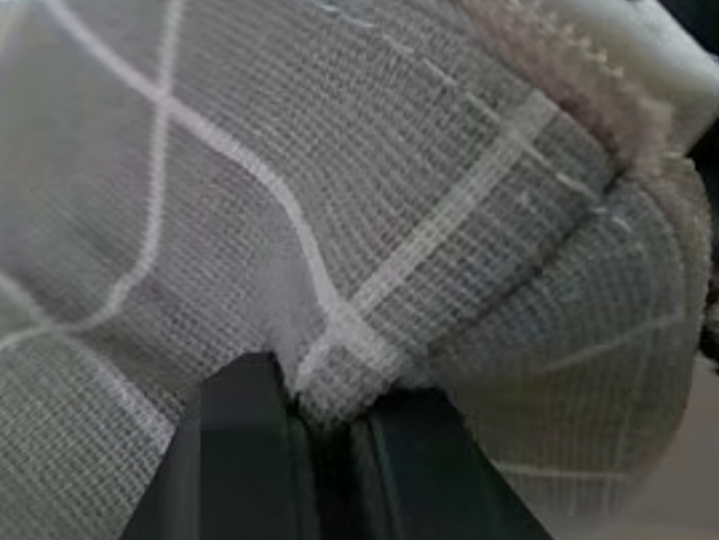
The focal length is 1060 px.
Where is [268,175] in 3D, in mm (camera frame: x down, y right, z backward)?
(-9, -8, -97)

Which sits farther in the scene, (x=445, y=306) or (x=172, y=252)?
(x=172, y=252)

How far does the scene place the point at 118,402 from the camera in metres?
0.102

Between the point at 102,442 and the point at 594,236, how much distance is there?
4.9 cm

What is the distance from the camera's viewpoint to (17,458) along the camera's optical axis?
3.86 inches

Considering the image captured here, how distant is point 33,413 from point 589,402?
0.054 metres

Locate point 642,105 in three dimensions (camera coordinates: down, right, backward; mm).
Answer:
(-13, 22, -86)

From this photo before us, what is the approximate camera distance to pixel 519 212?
83mm

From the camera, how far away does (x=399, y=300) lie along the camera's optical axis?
0.274 ft

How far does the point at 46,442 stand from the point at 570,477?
5.4 centimetres

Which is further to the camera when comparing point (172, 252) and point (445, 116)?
point (172, 252)

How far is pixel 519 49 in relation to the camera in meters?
0.085

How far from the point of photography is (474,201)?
3.26 inches

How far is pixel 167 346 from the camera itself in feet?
0.345

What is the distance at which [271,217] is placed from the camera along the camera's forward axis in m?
0.096

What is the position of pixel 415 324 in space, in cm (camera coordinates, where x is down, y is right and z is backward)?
(0.4, 0.4, -8.3)

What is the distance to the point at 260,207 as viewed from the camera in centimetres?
9.8

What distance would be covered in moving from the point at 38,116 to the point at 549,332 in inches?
2.76

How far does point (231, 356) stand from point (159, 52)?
0.036 metres

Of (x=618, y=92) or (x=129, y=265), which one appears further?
(x=129, y=265)

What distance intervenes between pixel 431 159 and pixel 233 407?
25 millimetres
